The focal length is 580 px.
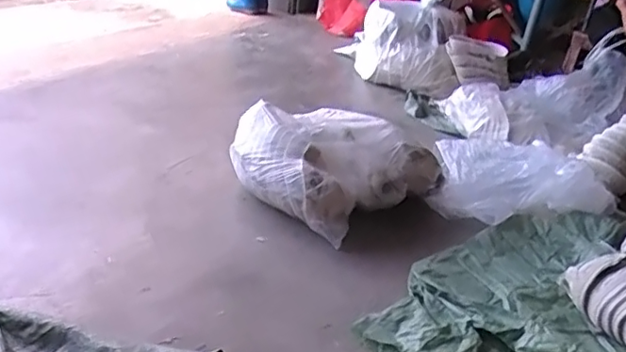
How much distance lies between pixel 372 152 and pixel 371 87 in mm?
1019

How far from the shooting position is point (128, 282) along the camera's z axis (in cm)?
118.9

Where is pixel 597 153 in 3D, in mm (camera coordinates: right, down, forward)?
(821, -64, 1658)

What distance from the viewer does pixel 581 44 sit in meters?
2.308

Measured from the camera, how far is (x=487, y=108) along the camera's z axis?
197.4 cm

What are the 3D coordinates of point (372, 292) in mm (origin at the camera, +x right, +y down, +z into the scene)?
(127, 247, 1222)

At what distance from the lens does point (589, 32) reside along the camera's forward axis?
220.1 cm

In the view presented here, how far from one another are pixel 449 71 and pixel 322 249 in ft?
4.091

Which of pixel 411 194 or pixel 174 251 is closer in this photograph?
pixel 174 251

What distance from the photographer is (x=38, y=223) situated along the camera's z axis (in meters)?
1.317

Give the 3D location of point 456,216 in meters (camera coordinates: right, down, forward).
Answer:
(0.387, 0.110, 1.547)

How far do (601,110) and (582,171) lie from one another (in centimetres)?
65.1

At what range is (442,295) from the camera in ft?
3.892

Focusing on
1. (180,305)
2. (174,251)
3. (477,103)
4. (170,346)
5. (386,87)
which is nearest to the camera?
(170,346)

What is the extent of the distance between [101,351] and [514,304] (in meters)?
0.818

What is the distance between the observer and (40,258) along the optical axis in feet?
3.970

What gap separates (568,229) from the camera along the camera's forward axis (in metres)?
1.481

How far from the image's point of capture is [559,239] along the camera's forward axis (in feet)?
4.697

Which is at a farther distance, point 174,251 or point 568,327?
point 174,251

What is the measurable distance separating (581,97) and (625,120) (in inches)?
11.33

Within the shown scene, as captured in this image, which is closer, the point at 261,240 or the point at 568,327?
the point at 568,327

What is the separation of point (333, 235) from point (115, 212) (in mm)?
529

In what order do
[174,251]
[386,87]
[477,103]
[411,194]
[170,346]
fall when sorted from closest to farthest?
[170,346] < [174,251] < [411,194] < [477,103] < [386,87]
